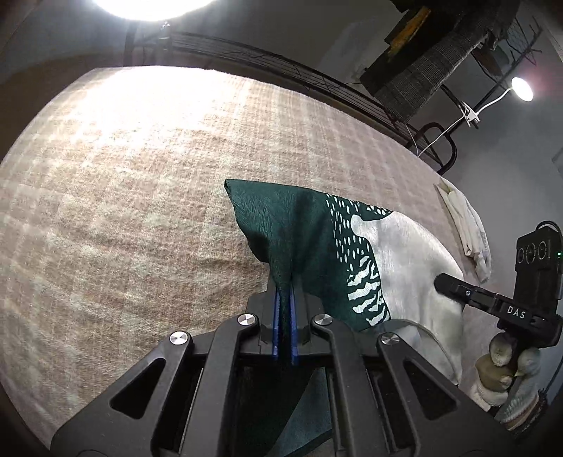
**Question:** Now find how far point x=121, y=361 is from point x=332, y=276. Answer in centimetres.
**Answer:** 17

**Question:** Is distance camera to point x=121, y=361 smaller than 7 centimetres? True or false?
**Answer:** False.

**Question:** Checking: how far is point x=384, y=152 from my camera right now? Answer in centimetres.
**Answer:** 36

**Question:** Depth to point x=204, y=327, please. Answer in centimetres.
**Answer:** 13

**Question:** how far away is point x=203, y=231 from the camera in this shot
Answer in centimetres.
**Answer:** 17

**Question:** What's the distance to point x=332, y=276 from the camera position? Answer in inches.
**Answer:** 6

